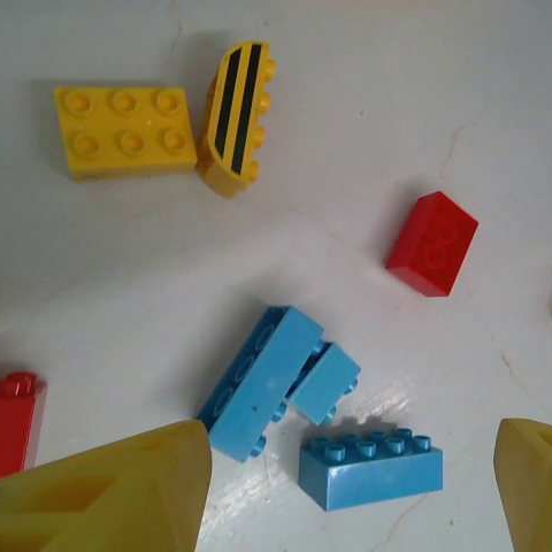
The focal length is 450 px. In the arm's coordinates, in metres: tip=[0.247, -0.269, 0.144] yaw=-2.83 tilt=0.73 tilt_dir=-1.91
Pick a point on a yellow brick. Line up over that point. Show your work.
Yellow brick: at (120, 131)
Going straight down, the gripper lands at: (235, 389)
Gap right in the picture ~ -0.045 m
Gap up in the picture ~ 0.101 m
Picture right, in the arm's axes = (cos(yaw), sin(yaw)) = (cos(-2.83), sin(-2.83)) = (-0.952, -0.307)
Picture up, in the arm's axes = (-sin(yaw), cos(yaw)) = (0.307, -0.952)
Move = gap right * picture right + gap up * picture up = -0.045 * (-0.952, -0.307) + 0.101 * (0.307, -0.952) = (0.074, -0.082) m
New position = tip + move = (0.247, -0.269) + (0.074, -0.082) = (0.321, -0.351) m
Distance to move = sqrt(0.074**2 + (-0.082)**2) = 0.110 m
Lined up to begin with (within 0.02 m)? 0.110 >= 0.02, so no
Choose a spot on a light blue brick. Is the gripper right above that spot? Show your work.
Light blue brick: at (327, 378)
Going straight down, the gripper lands at: (235, 389)
Gap right in the picture ~ 0.040 m
Gap up in the picture ~ 0.002 m
Picture right, in the arm's axes = (cos(yaw), sin(yaw)) = (cos(-2.83), sin(-2.83)) = (-0.952, -0.307)
Picture up, in the arm's axes = (-sin(yaw), cos(yaw)) = (0.307, -0.952)
Move = gap right * picture right + gap up * picture up = 0.040 * (-0.952, -0.307) + 0.002 * (0.307, -0.952) = (-0.037, -0.014) m
New position = tip + move = (0.247, -0.269) + (-0.037, -0.014) = (0.210, -0.283) m
Distance to move = sqrt((-0.037)**2 + (-0.014)**2) = 0.040 m
Lined up (within 0.02 m)? 0.040 >= 0.02, so no
